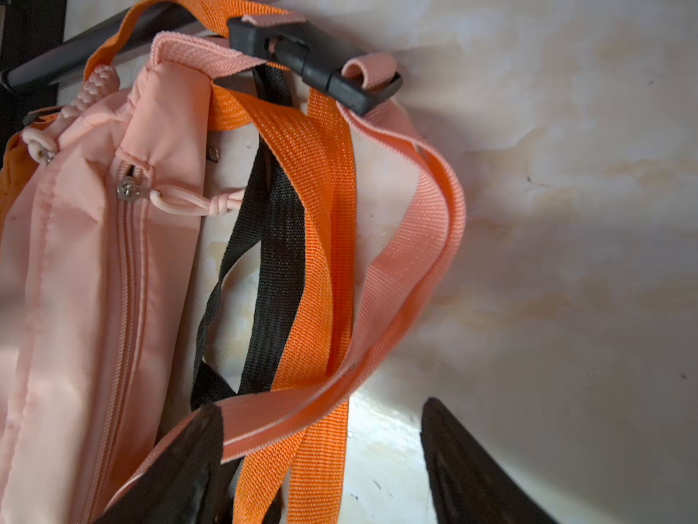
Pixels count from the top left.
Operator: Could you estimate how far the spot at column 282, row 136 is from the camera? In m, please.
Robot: 0.121
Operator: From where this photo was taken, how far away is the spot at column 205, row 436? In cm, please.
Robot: 8.0
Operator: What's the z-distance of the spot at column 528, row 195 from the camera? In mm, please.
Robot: 123
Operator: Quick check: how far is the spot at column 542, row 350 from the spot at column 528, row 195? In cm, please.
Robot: 5.6
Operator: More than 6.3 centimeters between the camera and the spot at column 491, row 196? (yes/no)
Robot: Yes
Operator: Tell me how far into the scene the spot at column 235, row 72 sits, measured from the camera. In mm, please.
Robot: 144
